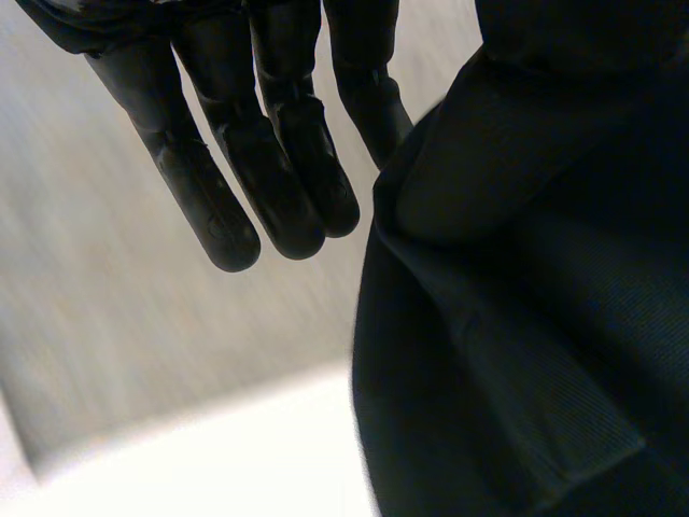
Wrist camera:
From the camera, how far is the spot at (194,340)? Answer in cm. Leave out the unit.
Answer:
64.8
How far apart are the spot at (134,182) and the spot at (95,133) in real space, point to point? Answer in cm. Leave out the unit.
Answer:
8.4
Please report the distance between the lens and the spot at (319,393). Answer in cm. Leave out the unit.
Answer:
65.0
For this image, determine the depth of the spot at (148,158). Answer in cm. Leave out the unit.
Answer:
61.0
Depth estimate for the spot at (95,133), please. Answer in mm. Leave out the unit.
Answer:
591
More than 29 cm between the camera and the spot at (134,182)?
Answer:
Yes
